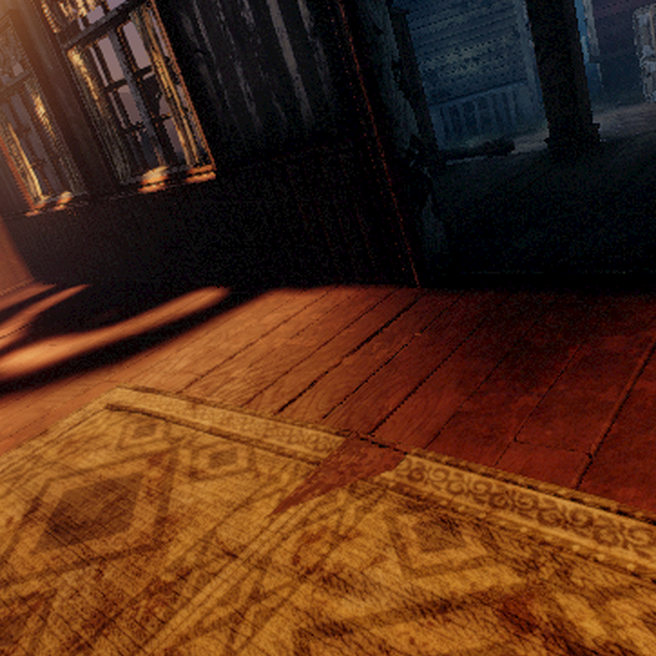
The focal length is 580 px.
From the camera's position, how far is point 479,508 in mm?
1546

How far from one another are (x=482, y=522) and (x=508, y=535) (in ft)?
0.26

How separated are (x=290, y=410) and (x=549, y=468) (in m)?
1.10

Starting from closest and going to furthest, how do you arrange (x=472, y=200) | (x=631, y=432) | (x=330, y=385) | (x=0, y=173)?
(x=631, y=432) < (x=330, y=385) < (x=472, y=200) < (x=0, y=173)

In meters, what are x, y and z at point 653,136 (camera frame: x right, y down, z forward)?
(2.74, -1.61, 4.60)

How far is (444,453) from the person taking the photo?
1.83 m

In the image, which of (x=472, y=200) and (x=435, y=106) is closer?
(x=472, y=200)

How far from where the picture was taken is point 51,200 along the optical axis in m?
6.02

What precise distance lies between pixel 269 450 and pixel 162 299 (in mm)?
2864

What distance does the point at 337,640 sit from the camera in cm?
133

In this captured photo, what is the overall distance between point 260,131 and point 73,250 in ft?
11.7

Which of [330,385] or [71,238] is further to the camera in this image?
[71,238]

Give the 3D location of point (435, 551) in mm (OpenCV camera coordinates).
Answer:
(271, 549, 1465)

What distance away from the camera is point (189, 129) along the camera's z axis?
3.94 metres

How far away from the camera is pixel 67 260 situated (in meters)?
6.51

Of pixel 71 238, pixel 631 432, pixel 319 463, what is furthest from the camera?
pixel 71 238

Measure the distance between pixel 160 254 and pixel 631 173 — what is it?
12.4 feet

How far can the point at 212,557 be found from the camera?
5.65 feet

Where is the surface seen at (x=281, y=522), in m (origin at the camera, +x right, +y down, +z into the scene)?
(-0.13, 0.56, 1.76)

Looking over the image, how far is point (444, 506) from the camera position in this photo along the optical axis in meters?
1.59

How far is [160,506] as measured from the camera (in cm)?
204

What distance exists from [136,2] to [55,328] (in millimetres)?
2620
